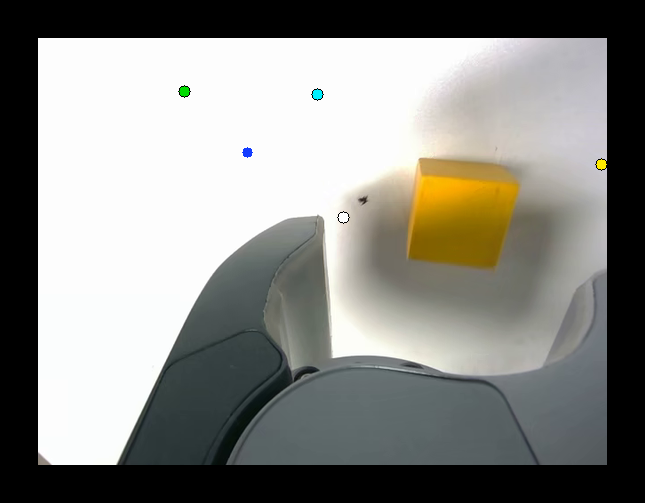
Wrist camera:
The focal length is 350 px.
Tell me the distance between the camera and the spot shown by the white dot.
approximately 0.204 m
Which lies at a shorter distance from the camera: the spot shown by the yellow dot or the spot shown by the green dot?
the spot shown by the yellow dot
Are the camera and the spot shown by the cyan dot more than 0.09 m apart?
yes
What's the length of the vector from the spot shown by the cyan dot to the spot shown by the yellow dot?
approximately 0.142 m
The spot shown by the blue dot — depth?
approximately 0.199 m
